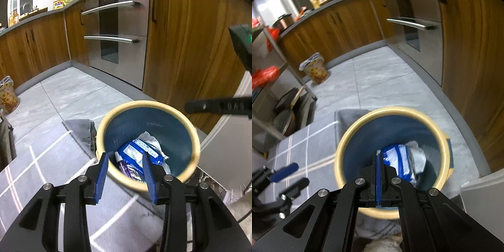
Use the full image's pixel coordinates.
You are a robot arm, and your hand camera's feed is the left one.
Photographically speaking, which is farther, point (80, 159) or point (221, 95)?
point (221, 95)

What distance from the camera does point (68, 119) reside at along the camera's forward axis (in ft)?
2.21

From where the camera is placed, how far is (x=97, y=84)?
940mm

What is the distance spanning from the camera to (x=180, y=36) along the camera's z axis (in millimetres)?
331

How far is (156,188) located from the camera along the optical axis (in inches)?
2.84

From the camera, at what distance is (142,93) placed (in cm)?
69.2

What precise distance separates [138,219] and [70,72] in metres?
1.39

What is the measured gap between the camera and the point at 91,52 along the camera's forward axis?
813mm

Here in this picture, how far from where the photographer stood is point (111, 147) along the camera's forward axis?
1.203ft

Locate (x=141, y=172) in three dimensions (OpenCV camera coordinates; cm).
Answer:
(4.9, 14.6, 35.7)

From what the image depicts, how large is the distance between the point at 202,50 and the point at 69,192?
513 mm

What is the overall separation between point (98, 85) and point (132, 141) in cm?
65.8

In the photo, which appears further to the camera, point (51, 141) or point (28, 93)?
point (28, 93)

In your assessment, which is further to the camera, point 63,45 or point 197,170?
point 63,45

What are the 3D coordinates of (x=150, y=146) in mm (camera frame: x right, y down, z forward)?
(82, 69, 396)

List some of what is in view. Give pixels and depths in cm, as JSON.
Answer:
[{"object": "trash", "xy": [139, 153], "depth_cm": 40.4}, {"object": "grey rug", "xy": [48, 155], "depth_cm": 26.5}, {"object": "bin", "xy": [106, 124], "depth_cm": 30.0}]

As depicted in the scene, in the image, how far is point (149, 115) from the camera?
38.3 centimetres

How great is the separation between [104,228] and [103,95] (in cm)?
79.2
